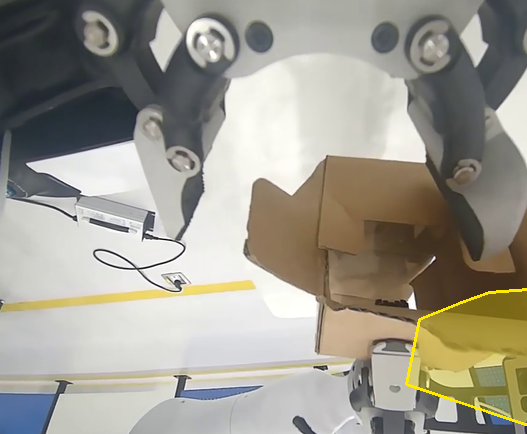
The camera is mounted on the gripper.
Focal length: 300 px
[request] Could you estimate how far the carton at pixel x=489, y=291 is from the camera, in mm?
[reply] About 110 mm.
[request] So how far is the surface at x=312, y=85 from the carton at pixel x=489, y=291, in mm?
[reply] About 231 mm.
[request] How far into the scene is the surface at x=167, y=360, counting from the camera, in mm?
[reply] About 2810 mm.
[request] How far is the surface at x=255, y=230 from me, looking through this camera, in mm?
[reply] About 96 mm.
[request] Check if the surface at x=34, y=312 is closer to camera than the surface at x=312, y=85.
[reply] No.
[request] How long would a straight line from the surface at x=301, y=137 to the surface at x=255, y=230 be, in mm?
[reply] About 242 mm.
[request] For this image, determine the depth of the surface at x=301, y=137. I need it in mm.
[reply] About 317 mm.
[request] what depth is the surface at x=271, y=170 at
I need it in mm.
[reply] About 354 mm.
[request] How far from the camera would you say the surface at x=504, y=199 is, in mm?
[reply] About 76 mm.
